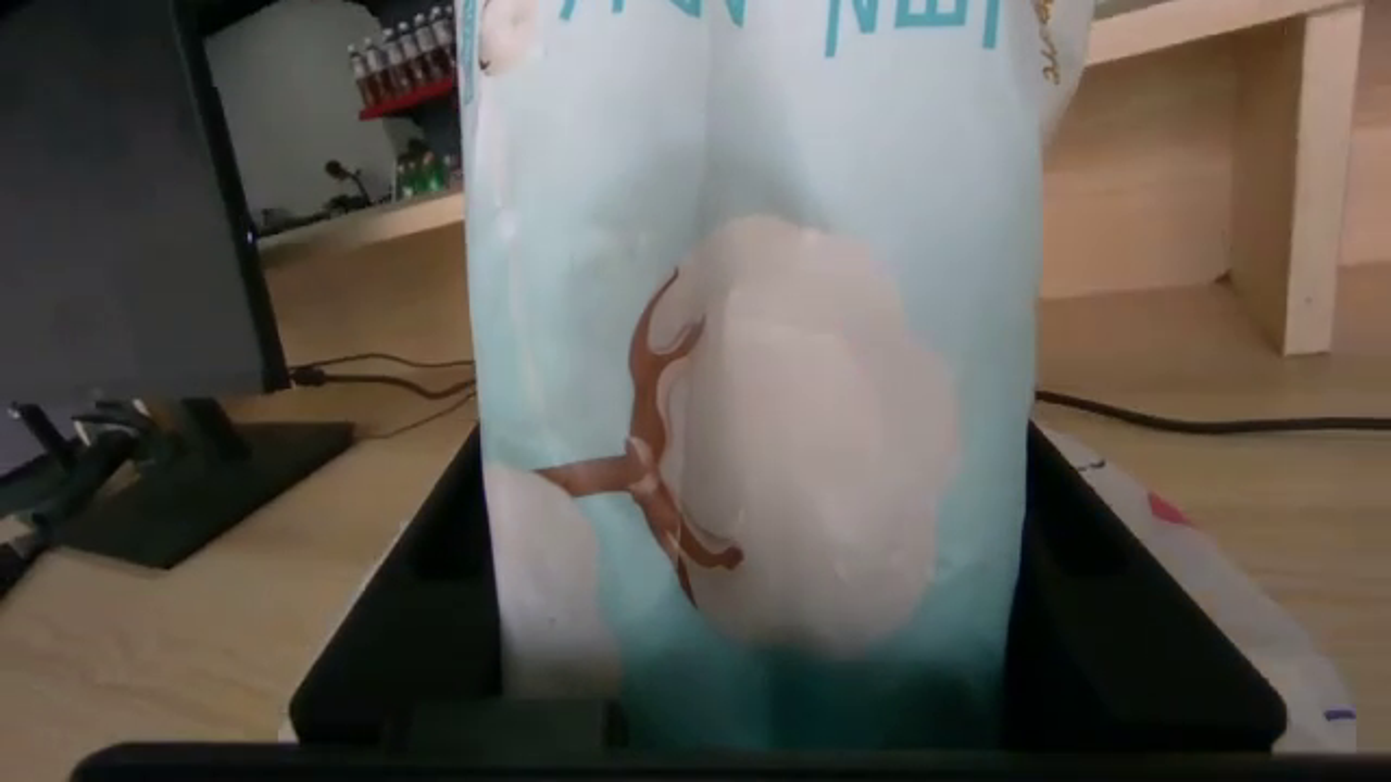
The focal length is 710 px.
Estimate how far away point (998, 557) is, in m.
0.076
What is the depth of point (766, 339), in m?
0.074
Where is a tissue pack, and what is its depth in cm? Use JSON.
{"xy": [750, 370], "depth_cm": 7.4}
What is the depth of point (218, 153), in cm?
41.6
